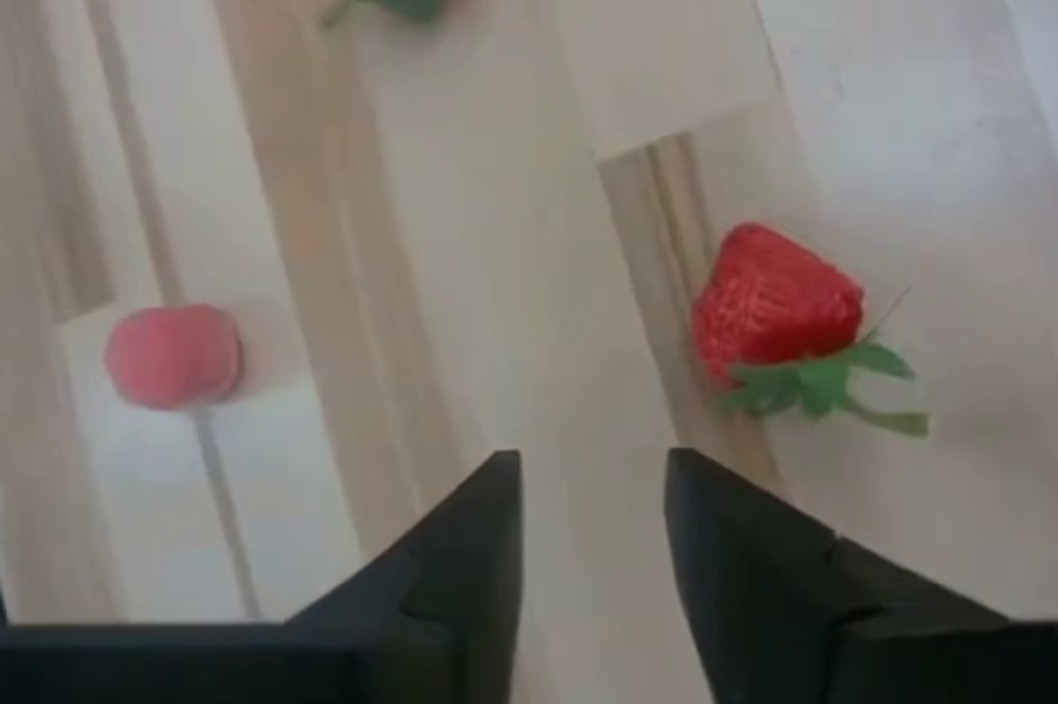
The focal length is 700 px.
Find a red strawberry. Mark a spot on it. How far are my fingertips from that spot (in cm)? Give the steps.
Where the fingertips would meet: pixel (597, 474), depth ~ 10.9 cm
Red strawberry: pixel (776, 311), depth ~ 13.5 cm
Forward = object depth - fingertip depth = 13.5 - 10.9 = 2.6 cm
Right of the fingertips ~ 3.7 cm
Down from the fingertips ~ -2.7 cm
Distance = sqrt(forward**2 + right**2 + down**2) = sqrt(2.6**2 + 3.7**2 + (-2.7)**2) = 5.3 cm
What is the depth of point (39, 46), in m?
0.222
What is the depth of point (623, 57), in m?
0.169
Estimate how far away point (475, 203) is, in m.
0.176
